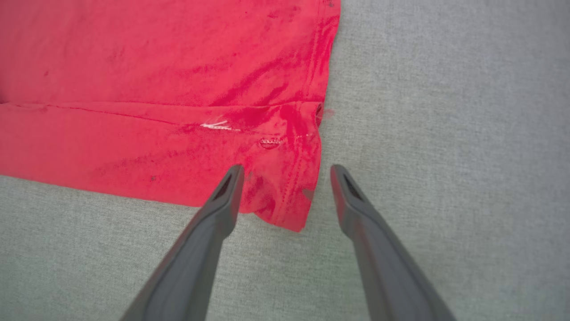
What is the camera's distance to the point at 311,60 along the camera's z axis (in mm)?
169

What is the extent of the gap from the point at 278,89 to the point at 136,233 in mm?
148

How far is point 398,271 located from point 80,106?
23.3cm

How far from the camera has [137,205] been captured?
0.516ft

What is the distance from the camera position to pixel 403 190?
0.508ft

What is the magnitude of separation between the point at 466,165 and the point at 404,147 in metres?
0.048

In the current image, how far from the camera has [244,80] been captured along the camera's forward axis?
167mm

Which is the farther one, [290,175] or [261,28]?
[261,28]

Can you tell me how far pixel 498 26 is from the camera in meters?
0.182

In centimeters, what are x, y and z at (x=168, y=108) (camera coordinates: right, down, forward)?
(-8.7, -3.8, 16.3)

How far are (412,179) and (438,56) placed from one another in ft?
0.346

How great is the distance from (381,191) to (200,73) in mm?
163

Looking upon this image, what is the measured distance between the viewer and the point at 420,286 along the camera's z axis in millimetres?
59

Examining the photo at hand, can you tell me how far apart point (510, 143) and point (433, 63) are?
0.084m

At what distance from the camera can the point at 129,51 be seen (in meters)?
0.178

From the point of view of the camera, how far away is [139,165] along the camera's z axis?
15.7 cm

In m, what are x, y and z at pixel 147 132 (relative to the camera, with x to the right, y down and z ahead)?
(-0.101, -0.019, 0.160)

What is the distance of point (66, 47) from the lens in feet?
0.600

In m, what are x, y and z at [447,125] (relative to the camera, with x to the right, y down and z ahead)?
(0.123, -0.025, 0.162)
